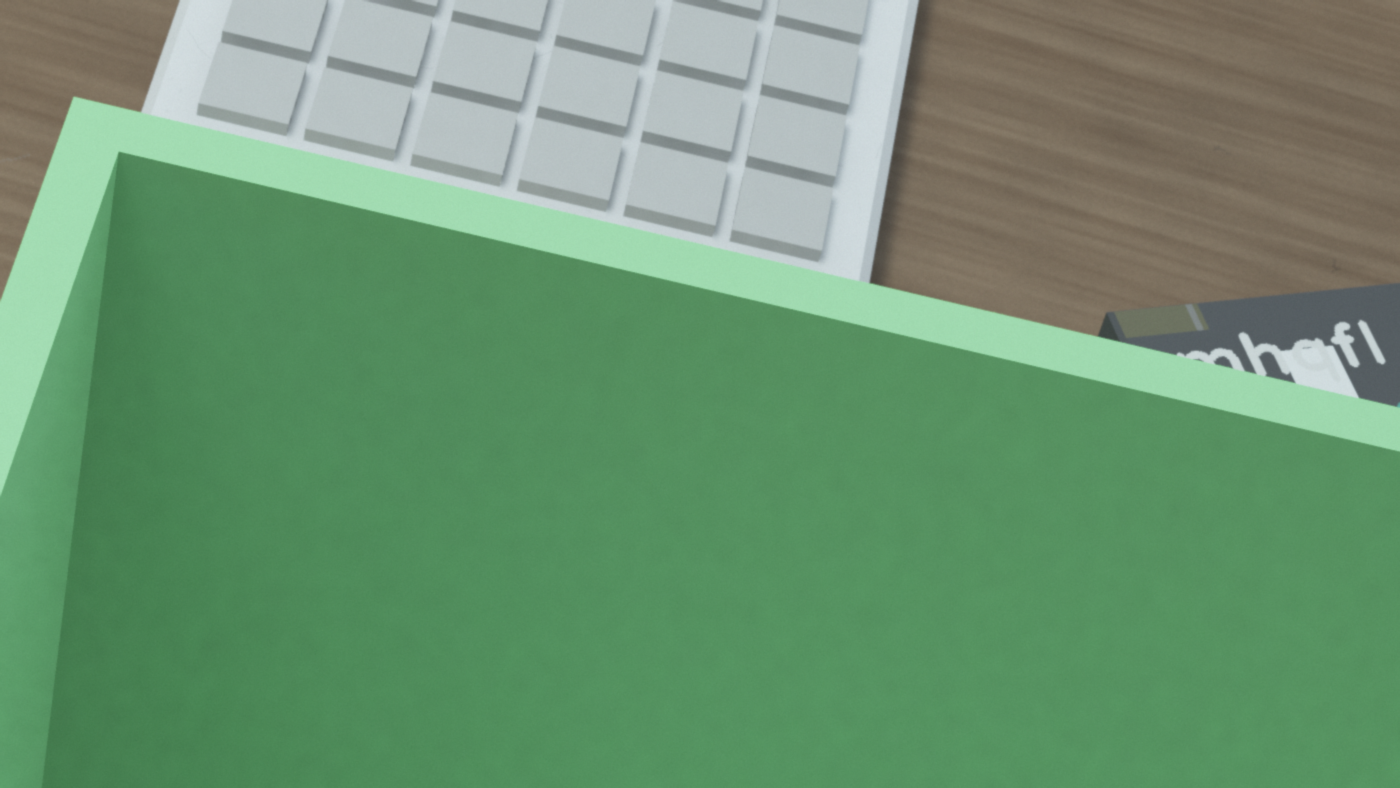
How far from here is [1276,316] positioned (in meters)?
0.714

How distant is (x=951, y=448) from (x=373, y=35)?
32.0 centimetres

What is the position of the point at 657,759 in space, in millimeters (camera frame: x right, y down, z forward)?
(-5, 44, 546)

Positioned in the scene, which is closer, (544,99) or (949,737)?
(949,737)

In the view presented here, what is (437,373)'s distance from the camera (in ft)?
1.650

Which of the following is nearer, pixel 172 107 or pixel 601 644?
pixel 601 644

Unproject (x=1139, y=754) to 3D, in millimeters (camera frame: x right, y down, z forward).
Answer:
(52, 43, 533)

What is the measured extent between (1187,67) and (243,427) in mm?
380

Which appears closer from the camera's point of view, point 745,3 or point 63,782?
point 63,782

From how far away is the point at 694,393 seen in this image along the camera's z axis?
1.638 ft

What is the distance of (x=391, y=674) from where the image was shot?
1.778 feet

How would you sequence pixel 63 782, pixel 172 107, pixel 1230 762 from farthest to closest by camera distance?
pixel 172 107
pixel 63 782
pixel 1230 762

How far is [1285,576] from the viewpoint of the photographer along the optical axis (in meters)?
0.507

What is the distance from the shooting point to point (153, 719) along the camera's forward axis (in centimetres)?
55.5

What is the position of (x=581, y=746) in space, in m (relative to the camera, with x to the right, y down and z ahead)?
(-0.014, 0.043, 0.547)

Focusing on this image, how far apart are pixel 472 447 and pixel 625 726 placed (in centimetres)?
4.9

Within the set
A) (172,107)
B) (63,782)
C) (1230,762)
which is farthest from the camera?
(172,107)

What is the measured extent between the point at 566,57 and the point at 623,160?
0.024 meters

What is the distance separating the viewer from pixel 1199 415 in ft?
1.608

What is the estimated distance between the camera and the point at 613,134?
797 mm

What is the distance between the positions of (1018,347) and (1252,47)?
388 millimetres

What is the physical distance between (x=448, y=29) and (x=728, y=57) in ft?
0.167

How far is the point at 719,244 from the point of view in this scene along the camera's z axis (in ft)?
2.574
